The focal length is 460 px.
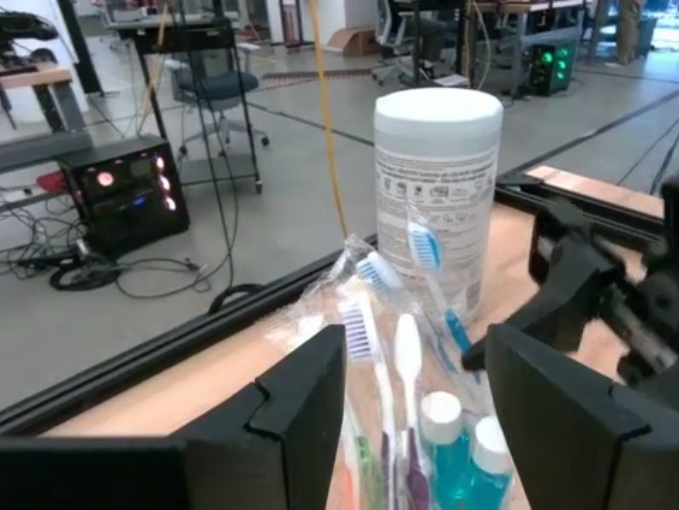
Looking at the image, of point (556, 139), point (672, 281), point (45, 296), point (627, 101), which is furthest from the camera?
point (627, 101)

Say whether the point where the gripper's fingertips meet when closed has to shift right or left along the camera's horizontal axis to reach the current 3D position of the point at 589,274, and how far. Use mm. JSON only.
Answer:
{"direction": "right", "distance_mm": 97}

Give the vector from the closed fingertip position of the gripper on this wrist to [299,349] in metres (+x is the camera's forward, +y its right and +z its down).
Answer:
(-0.018, -0.026, -0.002)

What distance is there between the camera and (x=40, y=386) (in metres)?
1.633

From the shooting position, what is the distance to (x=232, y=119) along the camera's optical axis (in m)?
3.832

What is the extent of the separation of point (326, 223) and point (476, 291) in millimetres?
2083

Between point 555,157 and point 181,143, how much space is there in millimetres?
2646

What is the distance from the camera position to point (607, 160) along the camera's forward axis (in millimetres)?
2938

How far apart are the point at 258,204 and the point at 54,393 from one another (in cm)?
242.0

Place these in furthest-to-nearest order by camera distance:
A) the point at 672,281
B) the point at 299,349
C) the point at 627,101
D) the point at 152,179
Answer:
the point at 627,101
the point at 152,179
the point at 672,281
the point at 299,349

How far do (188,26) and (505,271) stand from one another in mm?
2408

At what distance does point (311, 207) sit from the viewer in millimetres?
2680

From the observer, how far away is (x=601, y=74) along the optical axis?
4878 mm

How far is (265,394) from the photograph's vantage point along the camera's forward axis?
71mm

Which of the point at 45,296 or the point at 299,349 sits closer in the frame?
the point at 299,349

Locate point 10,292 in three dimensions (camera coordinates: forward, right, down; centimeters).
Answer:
(215.9, -148.1, 17.0)

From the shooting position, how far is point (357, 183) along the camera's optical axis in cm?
293.6

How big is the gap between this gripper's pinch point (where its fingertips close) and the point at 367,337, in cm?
11.1

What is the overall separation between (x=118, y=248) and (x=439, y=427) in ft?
8.030

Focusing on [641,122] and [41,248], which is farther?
[641,122]

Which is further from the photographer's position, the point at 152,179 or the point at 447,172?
the point at 152,179

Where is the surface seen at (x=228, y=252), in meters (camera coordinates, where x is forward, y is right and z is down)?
(2.308, -0.544, -0.010)

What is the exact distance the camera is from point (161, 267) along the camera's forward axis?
7.391 ft

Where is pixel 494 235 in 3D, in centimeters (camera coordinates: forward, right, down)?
(60.0, 20.7, -2.6)

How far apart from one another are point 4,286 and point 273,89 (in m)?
3.608

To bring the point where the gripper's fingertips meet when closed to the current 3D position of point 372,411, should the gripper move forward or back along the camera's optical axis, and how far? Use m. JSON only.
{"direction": "forward", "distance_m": 0.107}

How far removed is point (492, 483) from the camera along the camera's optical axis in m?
0.235
